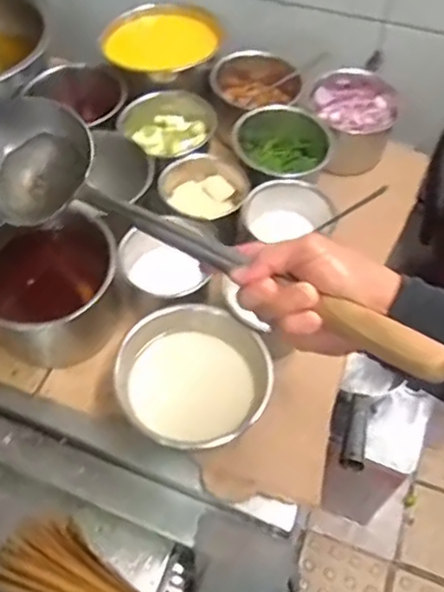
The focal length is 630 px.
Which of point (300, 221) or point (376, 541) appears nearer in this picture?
point (300, 221)

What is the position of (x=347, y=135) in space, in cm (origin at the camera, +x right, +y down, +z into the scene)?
(17.5, -22.8, 90.7)

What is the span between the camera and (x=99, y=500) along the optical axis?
0.720 metres

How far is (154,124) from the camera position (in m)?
0.954

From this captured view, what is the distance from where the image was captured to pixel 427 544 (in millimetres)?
1449

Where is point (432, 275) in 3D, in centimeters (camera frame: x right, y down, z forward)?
(45.2, -4.6, 140.9)

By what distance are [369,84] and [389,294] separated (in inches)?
22.79

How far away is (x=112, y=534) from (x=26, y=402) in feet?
0.638

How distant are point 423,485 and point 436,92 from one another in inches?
34.48

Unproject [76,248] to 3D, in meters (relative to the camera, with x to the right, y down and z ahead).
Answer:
(-0.181, -0.059, 0.764)

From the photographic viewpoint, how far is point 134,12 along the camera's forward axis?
949 mm

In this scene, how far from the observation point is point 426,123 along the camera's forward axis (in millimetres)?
1222

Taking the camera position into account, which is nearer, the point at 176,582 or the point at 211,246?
the point at 211,246

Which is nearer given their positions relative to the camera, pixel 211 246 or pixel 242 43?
pixel 211 246

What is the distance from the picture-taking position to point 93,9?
1246 mm

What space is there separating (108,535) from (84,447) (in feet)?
0.367

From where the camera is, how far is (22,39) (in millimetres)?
1025

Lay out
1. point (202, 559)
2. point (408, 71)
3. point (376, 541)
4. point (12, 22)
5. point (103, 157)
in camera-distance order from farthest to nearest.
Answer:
point (376, 541) > point (408, 71) > point (12, 22) > point (103, 157) > point (202, 559)

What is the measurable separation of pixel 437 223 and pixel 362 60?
0.360 m

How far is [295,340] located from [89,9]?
102.5cm

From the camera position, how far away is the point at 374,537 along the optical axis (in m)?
1.462

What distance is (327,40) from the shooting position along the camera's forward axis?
111.1 centimetres

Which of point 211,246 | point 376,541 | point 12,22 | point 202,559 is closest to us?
point 211,246
